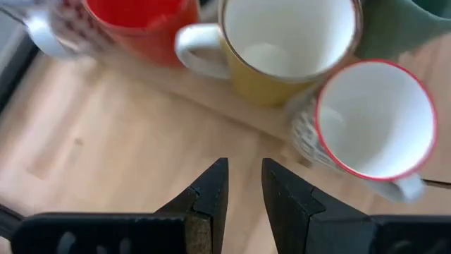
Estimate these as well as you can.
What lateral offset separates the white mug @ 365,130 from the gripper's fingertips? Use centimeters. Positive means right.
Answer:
10.9
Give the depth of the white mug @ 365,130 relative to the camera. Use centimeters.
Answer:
19.6
